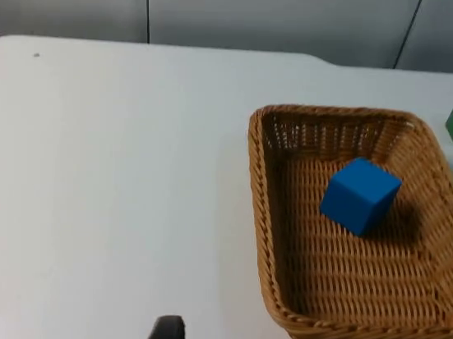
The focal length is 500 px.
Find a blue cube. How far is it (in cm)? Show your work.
Position in the image: (360, 193)
Opposite edges: (341, 224), (376, 166)
Size in the image = sqrt((376 - 341)^2 + (224 - 166)^2) = 68 px
Actual size: about 6.8 cm
Distance from the camera = focal length * actual size / size in the image = 500 * 6.8 / 68 = 50.0 cm
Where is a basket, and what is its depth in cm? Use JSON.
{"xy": [342, 290], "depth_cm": 47.7}
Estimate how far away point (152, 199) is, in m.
0.564
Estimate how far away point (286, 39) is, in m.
0.830
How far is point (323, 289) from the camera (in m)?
0.477
